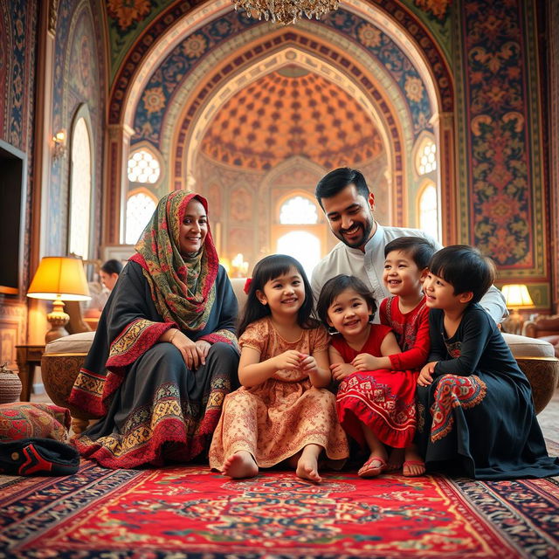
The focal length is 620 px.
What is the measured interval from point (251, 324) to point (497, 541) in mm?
1473

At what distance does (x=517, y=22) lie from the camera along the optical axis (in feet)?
29.5

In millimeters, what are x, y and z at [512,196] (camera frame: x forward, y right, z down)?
(8867, 3345, -1199)

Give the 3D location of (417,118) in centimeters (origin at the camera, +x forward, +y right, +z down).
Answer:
(1070, 240, -279)

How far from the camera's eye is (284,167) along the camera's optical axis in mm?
15922

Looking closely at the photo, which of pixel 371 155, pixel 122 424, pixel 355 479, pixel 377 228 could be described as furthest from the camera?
pixel 371 155

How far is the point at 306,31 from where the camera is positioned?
1102 cm

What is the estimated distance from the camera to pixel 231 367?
2650 millimetres

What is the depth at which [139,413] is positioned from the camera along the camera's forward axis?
251 cm

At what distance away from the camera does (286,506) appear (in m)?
1.73

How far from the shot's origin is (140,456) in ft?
7.99

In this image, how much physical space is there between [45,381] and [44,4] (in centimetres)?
525

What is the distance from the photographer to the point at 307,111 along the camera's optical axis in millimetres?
15039

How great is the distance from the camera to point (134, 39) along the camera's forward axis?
9773mm

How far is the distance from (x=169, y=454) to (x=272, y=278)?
0.85 metres

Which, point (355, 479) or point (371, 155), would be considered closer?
point (355, 479)

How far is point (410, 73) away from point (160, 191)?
15.5ft

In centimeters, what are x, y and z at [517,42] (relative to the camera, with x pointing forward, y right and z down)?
(897, 346, -345)

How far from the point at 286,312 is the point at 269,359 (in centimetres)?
25

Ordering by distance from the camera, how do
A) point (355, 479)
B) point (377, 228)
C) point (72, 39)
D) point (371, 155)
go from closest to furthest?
point (355, 479), point (377, 228), point (72, 39), point (371, 155)

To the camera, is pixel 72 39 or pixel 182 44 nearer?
pixel 72 39

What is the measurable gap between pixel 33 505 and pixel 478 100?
8.87 metres

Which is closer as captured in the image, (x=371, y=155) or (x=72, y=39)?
(x=72, y=39)
